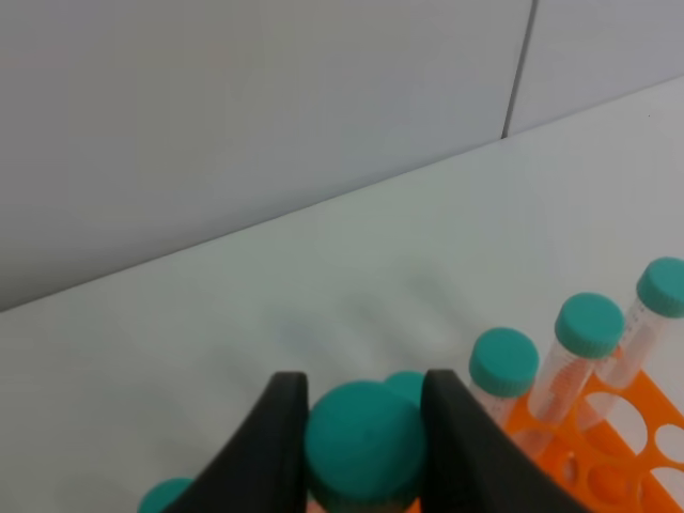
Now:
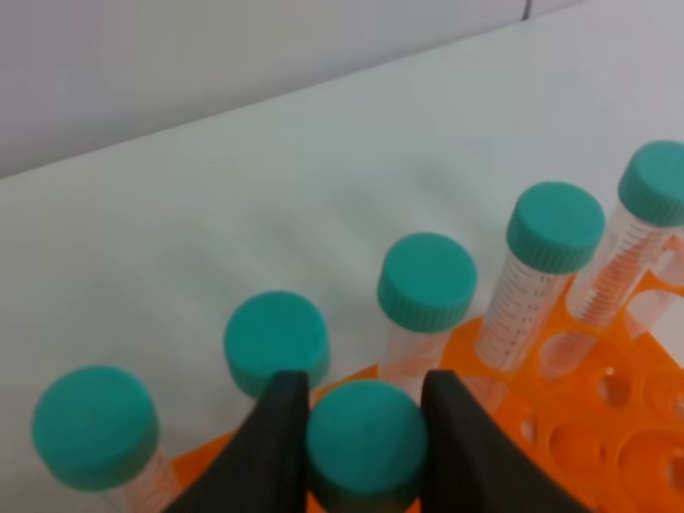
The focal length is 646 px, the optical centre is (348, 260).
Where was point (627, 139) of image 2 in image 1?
[592, 244]
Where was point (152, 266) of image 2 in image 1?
[187, 365]
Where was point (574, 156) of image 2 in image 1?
[545, 260]
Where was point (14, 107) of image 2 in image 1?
[74, 232]
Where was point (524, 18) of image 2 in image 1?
[503, 137]
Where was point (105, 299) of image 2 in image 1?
[149, 396]
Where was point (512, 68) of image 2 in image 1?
[492, 181]
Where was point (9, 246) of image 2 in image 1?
[68, 350]
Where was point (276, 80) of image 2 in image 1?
[290, 197]
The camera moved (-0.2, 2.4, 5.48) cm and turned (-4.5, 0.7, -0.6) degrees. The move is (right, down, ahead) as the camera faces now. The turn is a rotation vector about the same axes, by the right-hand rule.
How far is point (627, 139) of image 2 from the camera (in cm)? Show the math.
In image 1: (592, 244)
Lens distortion: small
Without the rotation = (592, 244) rotated by (4.5, -0.7, 0.6) degrees = (585, 196)
Disparity in y = 196 - 139 = 57 px
Pixels from centre = 196 - 260 = -64 px
Depth = (focal length * move down - pixels from centre * move ahead) / disparity = (646 * 2.4 - (-64) * 5.48) / 57 = (1550.4 - (-350.72)) / 57 = 1901.12 / 57 = 33.4 cm
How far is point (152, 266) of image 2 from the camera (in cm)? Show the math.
In image 1: (187, 365)
Lens distortion: small
Without the rotation = (187, 365) rotated by (4.5, -0.7, 0.6) degrees = (179, 312)
Disparity in y = 312 - 266 = 46 px
Pixels from centre = 312 - 260 = 52 px
Depth = (focal length * move down - pixels from centre * move ahead) / disparity = (646 * 2.4 - 52 * 5.48) / 46 = (1550.4 - 284.96) / 46 = 1265.44 / 46 = 27.5 cm
